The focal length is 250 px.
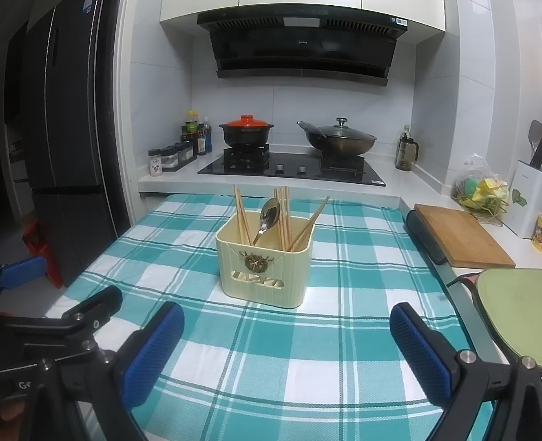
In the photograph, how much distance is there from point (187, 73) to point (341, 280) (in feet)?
4.34

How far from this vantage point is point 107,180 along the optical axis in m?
0.87

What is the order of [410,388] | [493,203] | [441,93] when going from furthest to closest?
[441,93]
[493,203]
[410,388]

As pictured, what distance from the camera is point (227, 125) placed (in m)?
1.03

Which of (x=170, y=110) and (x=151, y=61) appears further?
(x=170, y=110)

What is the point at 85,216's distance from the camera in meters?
0.99

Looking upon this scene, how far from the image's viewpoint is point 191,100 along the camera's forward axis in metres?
1.30

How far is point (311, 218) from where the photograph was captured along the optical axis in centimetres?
46.5

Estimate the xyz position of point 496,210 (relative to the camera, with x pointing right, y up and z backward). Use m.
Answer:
(0.794, 0.046, -0.618)

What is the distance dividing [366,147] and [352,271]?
2.110 ft

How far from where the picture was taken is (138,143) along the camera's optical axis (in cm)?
90.1

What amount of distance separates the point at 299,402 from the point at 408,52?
153.9 cm

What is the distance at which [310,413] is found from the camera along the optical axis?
0.25 meters

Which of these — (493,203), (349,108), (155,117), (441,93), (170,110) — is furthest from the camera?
(349,108)

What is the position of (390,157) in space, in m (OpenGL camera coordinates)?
(0.668, 0.360, -1.274)

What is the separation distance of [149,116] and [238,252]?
87.4 centimetres

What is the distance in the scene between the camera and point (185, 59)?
3.641 ft

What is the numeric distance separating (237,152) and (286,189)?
0.66m

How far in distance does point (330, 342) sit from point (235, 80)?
4.376 ft

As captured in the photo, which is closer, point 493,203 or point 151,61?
point 493,203

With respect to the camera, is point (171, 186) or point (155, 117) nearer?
point (171, 186)

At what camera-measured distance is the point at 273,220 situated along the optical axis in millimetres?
483

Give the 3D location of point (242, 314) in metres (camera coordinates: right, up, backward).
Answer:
(-0.051, -0.165, -0.418)
